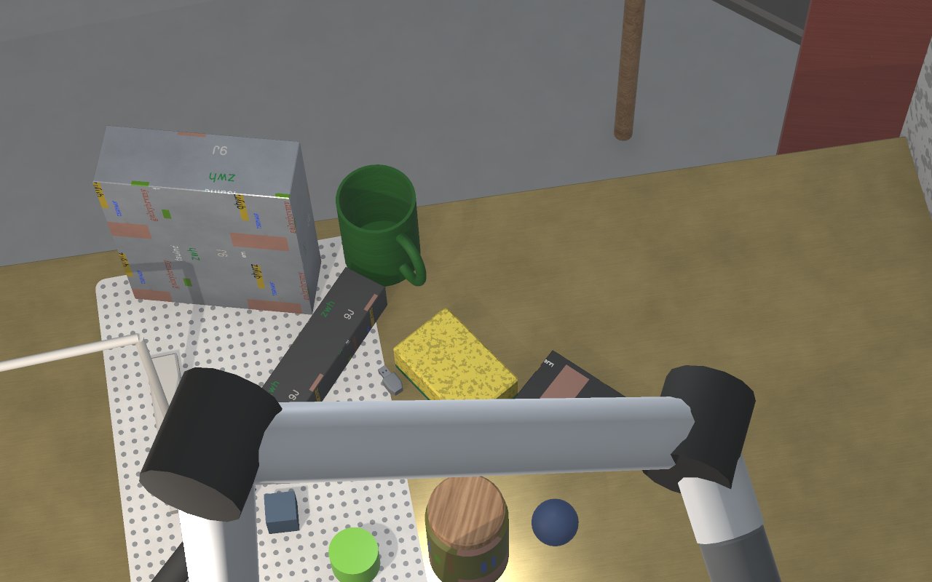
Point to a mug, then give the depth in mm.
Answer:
(377, 209), 1911 mm

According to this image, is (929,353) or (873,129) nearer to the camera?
(929,353)

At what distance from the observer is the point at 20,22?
3012 millimetres

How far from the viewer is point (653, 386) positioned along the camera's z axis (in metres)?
1.843

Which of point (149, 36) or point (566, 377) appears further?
point (149, 36)

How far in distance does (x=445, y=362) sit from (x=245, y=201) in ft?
0.834

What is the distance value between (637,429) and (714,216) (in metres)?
0.730

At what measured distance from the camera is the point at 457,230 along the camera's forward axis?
1.929m

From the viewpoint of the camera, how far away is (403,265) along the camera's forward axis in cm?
187.6

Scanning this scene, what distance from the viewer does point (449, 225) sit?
76.09 inches

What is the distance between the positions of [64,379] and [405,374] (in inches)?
12.88

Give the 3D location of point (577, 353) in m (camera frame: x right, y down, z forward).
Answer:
(0.107, 0.060, 1.862)

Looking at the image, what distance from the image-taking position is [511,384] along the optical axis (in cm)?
180.8

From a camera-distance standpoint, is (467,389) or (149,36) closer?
(467,389)

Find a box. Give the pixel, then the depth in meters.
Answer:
(328, 340), 1.830 meters

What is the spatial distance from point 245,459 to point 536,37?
196.7 cm

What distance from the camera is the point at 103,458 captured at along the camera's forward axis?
182.1 centimetres

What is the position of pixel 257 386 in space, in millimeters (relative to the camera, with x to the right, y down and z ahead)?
(-118, 54, 1096)

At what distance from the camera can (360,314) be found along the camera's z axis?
184.2 cm
